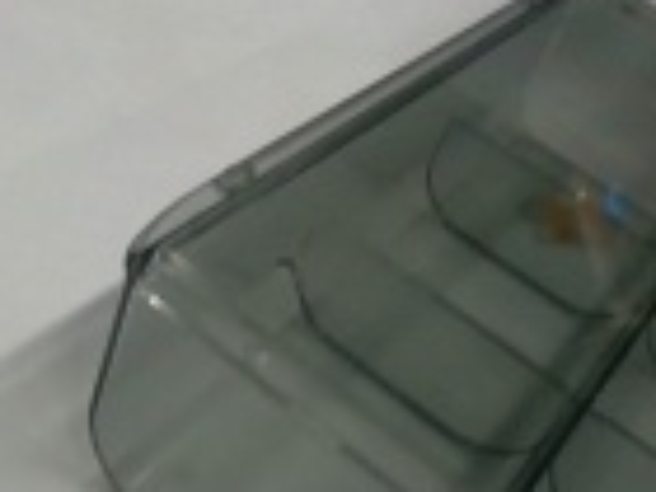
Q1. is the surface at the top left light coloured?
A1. Yes, it's pale grey.

Q2. What distance separates pixel 470,44 from the camera, in cm?
A2. 22.6 centimetres

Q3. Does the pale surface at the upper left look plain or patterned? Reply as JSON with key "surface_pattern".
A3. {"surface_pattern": "plain"}

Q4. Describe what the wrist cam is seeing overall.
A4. A clear, smoky-grey plastic container with thin curved dividers or ridges inside sits on a pale surface. Small blurry orange-brown and blue spots show toward the right. The image is soft and low in detail.

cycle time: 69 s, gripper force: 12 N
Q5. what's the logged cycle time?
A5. 69 s

Q6. Compute the depth difference, pixel 639,222 minus the box @ 499,428. Report lengths in cm.
A6. 7.8 centimetres

